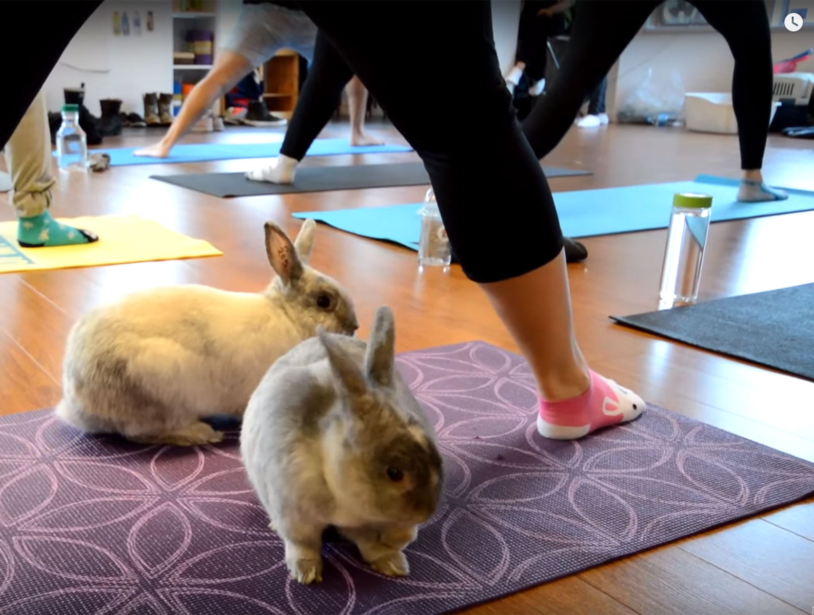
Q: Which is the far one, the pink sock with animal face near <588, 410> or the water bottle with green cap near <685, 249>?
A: The water bottle with green cap
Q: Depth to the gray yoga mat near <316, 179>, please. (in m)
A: Roughly 4.44 m
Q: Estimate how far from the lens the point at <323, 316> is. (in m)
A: Roughly 2.66 m
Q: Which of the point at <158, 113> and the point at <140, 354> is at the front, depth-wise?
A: The point at <140, 354>
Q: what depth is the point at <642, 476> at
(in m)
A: Roughly 2.57 m
